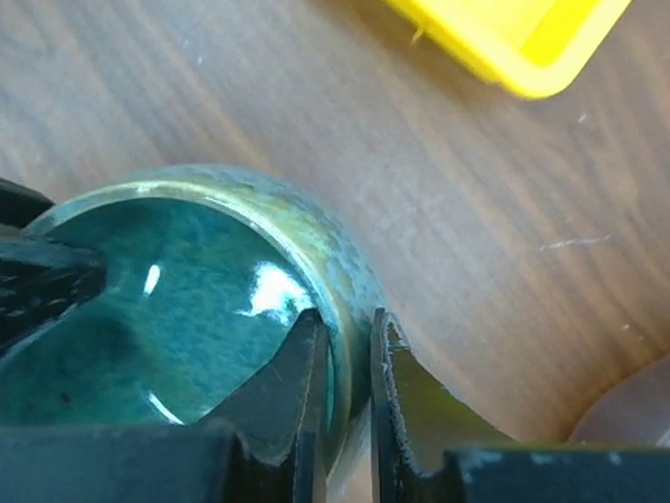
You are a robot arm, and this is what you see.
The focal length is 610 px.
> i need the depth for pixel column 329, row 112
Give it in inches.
12.1
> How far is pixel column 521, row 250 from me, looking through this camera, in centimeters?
32.5
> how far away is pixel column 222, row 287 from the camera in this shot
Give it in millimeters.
178
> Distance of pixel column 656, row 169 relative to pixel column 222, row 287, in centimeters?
26.3
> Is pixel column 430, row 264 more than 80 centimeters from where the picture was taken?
no
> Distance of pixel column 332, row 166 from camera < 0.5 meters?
yes
